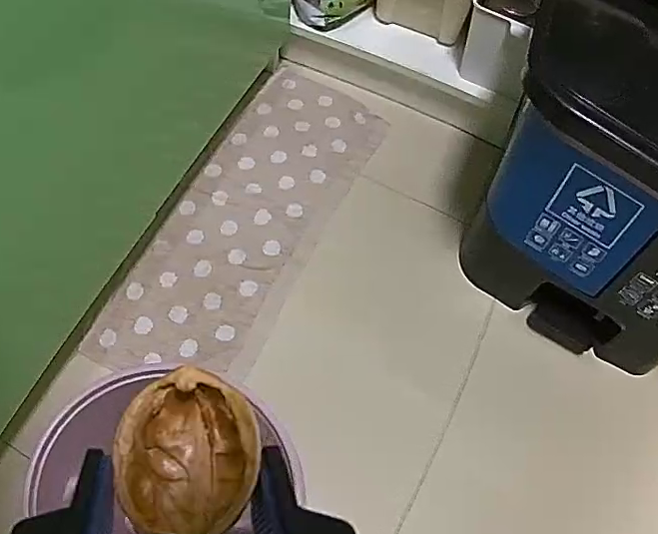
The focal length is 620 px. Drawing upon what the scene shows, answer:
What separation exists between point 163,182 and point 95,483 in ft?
2.317

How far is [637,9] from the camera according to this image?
661 mm

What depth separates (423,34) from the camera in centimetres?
97.5

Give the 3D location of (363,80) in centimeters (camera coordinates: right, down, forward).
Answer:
(6.9, -31.6, 102.0)

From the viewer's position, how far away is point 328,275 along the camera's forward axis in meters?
0.845

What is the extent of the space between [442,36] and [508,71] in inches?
5.53

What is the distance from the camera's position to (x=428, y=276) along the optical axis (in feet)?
2.842

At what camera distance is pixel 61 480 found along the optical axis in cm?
43.8

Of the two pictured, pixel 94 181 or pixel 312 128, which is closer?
pixel 94 181

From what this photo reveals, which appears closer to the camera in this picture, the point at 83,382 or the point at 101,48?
the point at 101,48

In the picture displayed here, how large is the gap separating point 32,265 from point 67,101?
0.168 metres

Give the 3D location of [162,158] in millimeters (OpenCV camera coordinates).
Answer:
(-203, -137, 736)

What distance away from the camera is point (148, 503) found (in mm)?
109

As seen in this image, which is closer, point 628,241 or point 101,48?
point 101,48

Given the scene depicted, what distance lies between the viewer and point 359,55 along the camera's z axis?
0.973 metres

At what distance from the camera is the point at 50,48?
1.426ft

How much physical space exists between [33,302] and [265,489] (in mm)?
548

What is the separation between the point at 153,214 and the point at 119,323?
151 millimetres

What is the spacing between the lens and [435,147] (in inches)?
38.96

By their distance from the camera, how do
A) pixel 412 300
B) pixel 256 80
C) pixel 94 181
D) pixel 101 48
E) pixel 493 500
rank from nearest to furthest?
1. pixel 101 48
2. pixel 94 181
3. pixel 493 500
4. pixel 412 300
5. pixel 256 80

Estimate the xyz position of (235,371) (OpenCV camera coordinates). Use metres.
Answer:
(-0.116, 0.131, 0.758)

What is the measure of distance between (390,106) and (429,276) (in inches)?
12.81

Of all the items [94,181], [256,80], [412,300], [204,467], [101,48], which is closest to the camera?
[204,467]
